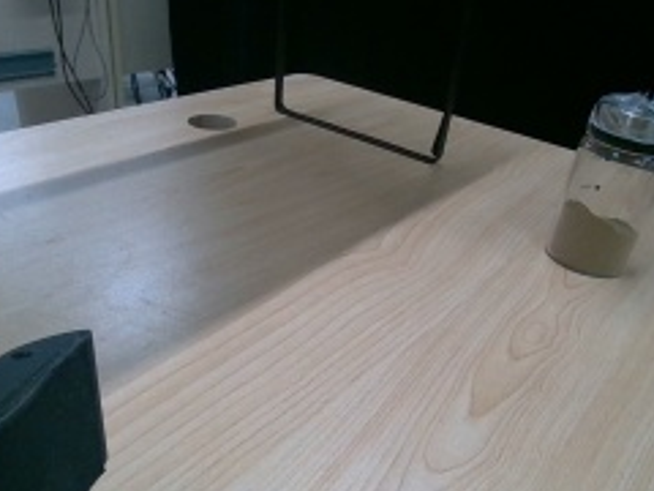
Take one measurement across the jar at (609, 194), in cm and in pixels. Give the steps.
Actual span ≈ 12.4 cm
Edge pixels: (579, 270), (650, 96)
Apparent span = √((650 − 579)² + (270 − 96)²) = 188 px
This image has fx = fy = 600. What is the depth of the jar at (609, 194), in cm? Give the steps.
Depth = focal length × actual span ÷ apparent span = 600 × 12.4 ÷ 188 = 39.6 cm
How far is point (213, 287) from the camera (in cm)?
37.9
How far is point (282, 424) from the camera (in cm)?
28.6
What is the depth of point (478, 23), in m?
1.213
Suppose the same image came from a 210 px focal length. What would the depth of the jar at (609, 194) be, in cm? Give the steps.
Depth = focal length × actual span ÷ apparent span = 210 × 12.4 ÷ 188 = 13.9 cm
